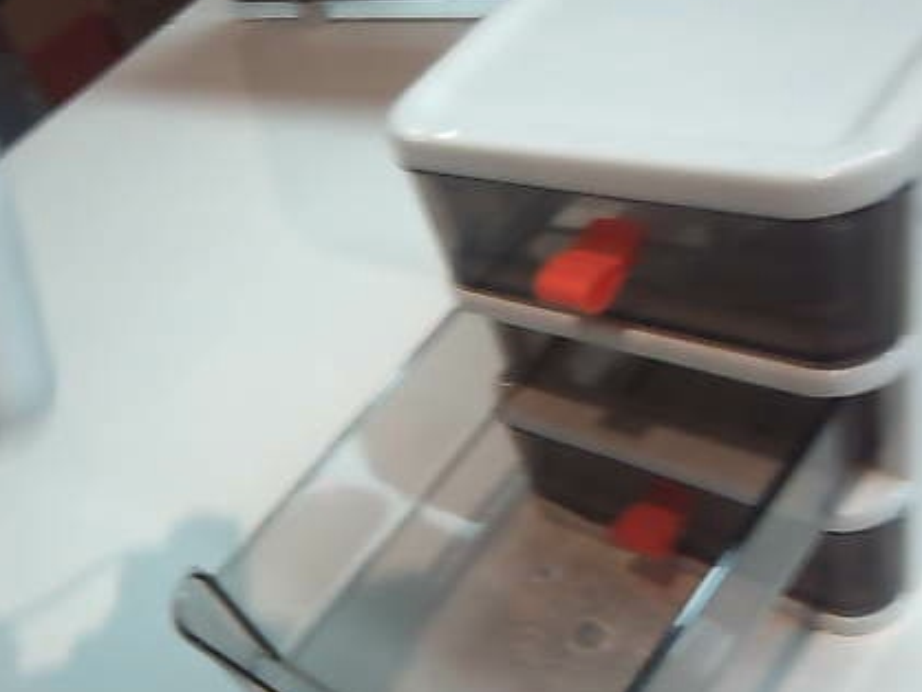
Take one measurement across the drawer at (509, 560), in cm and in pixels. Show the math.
Actual span ≈ 12.0 cm
Edges: (319, 461), (717, 669)
Span in the image = √((717 - 319)² + (669 - 461)²) = 449 px
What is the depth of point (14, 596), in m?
0.444
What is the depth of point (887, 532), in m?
0.261
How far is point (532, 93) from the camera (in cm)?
24.3
